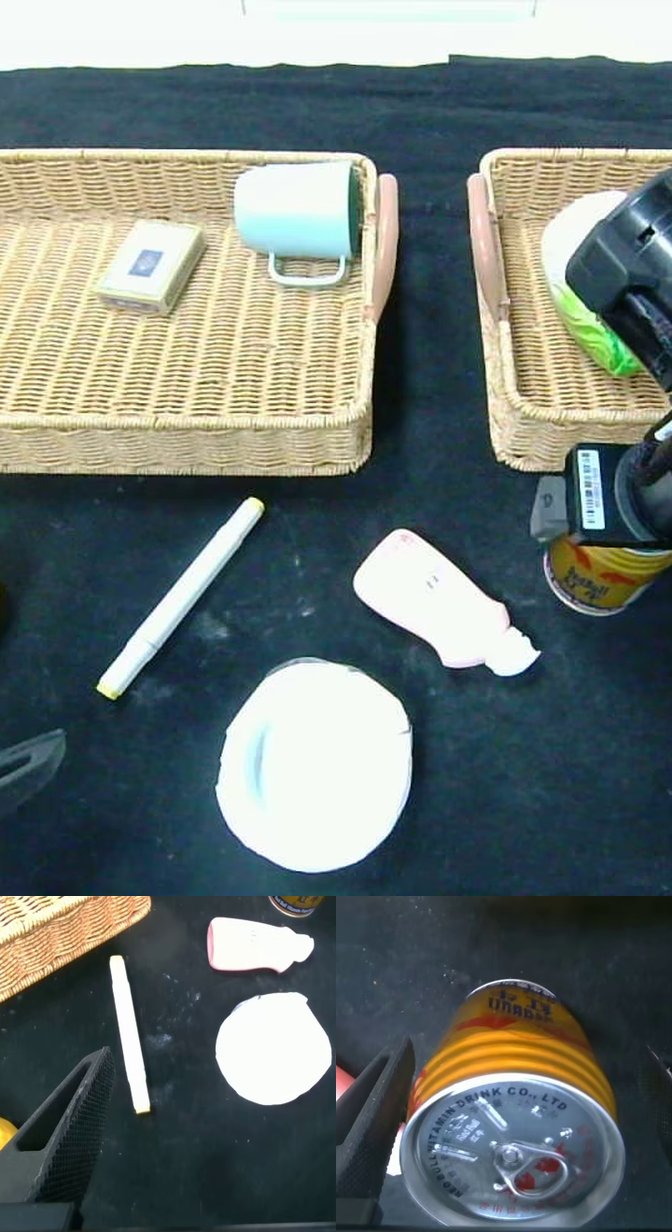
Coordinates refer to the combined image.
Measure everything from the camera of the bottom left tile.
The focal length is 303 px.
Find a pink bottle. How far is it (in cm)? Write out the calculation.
Position in the image: (255, 945)
Endpoints: (259, 968), (261, 923)
Span in the image = sqrt((261 - 259)**2 + (968 - 923)**2) = 45 px
Actual span ~ 4.9 cm
Depth = focal length * actual span / span in the image = 303 * 4.9 / 45 = 33.0 cm
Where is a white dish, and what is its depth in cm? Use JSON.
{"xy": [274, 1049], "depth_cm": 27.2}
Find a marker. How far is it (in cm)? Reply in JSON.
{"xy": [130, 1031], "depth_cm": 27.2}
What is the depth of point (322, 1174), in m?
0.28
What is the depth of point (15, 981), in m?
0.26
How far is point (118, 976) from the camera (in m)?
0.28
